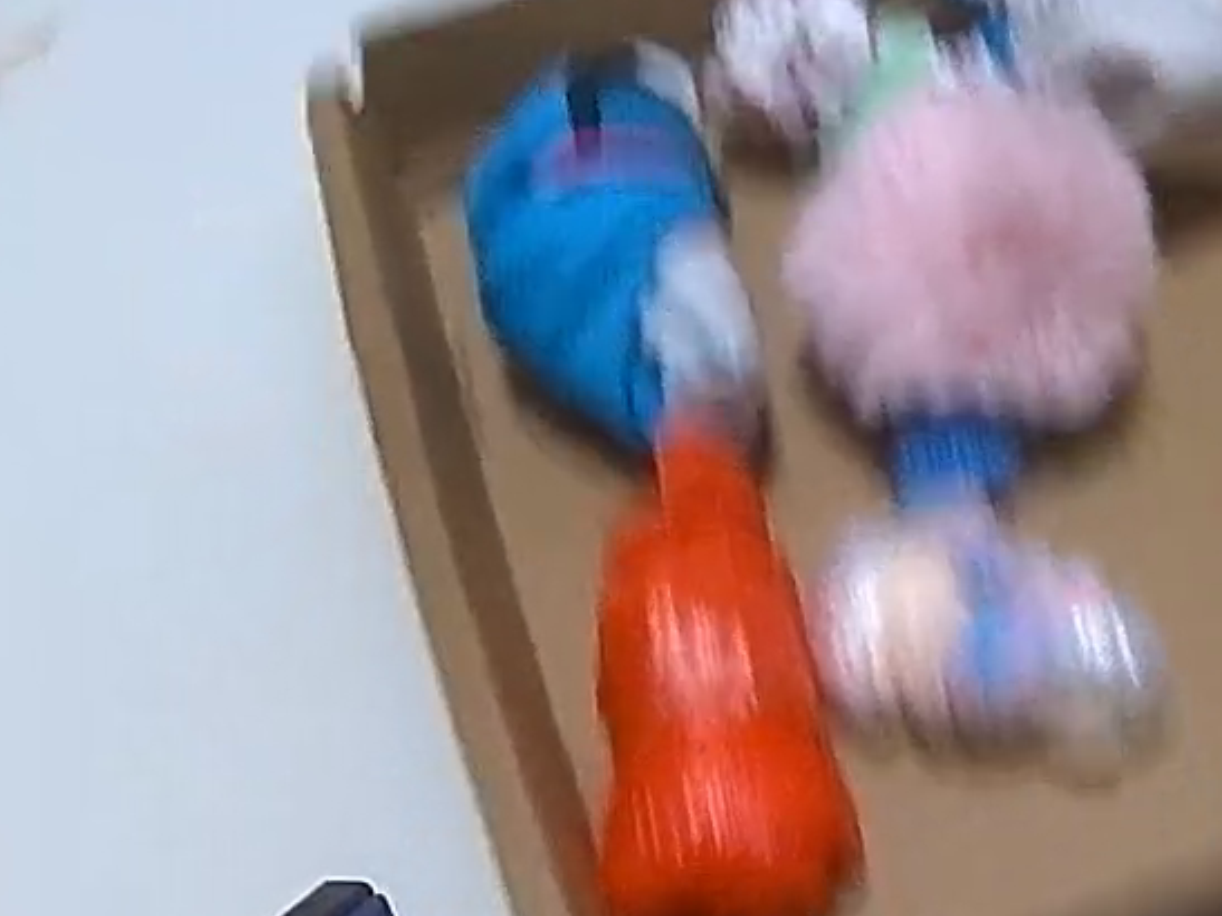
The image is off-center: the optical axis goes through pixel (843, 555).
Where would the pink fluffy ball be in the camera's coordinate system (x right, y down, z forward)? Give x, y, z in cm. (2.6, -5.2, 28.4)
